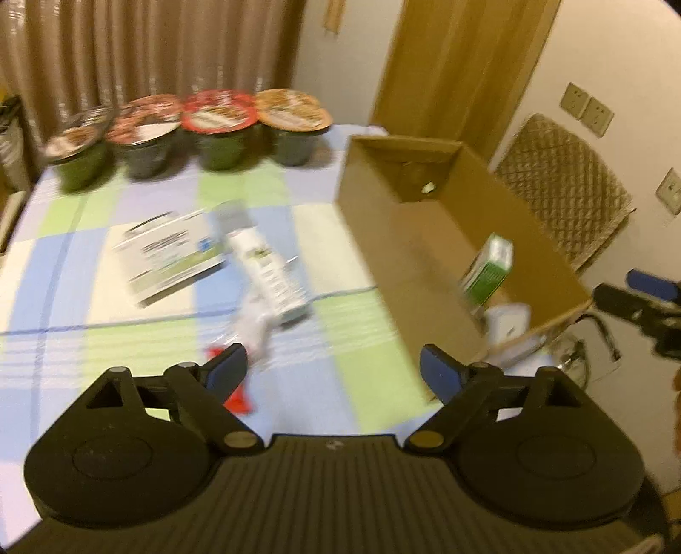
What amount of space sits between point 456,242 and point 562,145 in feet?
1.734

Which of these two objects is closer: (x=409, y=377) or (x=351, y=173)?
(x=409, y=377)

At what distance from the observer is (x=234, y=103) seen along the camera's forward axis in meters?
0.508

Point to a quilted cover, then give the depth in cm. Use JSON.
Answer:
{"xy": [566, 188], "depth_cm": 66.4}

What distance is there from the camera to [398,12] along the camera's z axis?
0.523 meters

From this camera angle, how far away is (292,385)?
0.315m

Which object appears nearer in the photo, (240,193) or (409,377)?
(409,377)

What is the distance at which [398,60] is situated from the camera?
0.609 metres

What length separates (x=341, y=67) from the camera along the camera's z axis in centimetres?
82.6

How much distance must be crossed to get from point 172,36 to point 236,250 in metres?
1.301

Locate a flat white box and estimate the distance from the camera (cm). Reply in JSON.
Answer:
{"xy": [168, 256], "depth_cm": 33.7}

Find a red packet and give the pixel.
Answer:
[236, 401]

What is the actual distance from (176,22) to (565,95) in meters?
1.484

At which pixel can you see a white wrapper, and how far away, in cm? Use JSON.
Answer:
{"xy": [256, 328], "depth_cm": 33.3}

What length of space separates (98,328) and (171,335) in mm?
100

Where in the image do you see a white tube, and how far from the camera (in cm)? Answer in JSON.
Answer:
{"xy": [264, 260], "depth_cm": 36.2}

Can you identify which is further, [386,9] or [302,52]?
[302,52]

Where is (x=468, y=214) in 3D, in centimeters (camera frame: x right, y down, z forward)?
(22.8, -10.0, 50.5)

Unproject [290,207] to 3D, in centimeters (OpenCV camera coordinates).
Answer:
(-7.0, -10.3, 48.9)

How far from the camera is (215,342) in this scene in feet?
1.065

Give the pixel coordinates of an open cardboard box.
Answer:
[426,239]

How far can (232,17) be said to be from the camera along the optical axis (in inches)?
38.46

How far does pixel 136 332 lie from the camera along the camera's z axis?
0.310m
